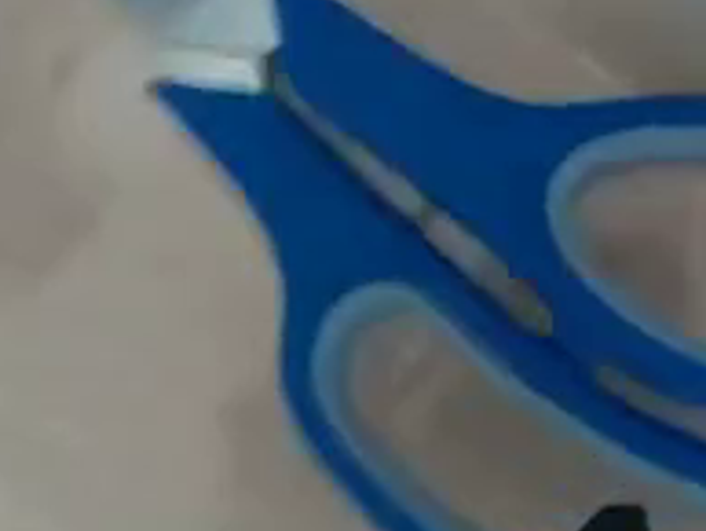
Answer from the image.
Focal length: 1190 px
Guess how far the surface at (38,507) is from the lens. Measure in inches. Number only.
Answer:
7.5
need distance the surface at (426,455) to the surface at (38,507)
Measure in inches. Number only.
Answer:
2.4
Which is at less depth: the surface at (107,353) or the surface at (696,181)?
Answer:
surface at (696,181)
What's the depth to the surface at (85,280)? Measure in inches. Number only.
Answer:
7.4
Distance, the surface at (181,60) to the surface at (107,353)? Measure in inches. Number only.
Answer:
1.7
